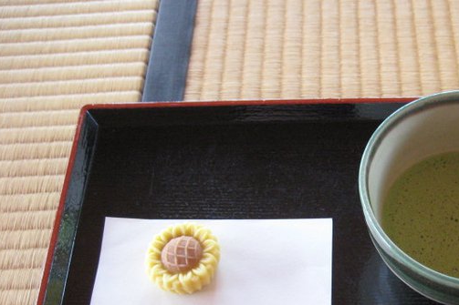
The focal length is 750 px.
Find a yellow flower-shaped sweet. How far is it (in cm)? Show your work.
Pixel: (182, 258)
Edges: (151, 278), (215, 238)
Size in the image = sqrt((215 - 151)^2 + (278 - 238)^2) = 75 px
Physical size: about 4.4 cm
Distance = focal length * physical size / size in the image = 750 * 4.4 / 75 = 44.0 cm
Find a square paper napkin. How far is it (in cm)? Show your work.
Pixel: (232, 292)
Edges: (91, 296), (330, 278)
Size in the image = sqrt((330 - 91)^2 + (296 - 278)^2) = 240 px
Physical size: about 14.2 cm
Distance = focal length * physical size / size in the image = 750 * 14.2 / 240 = 44.4 cm
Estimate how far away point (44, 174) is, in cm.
51.2
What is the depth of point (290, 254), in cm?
44.9
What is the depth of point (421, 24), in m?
0.561
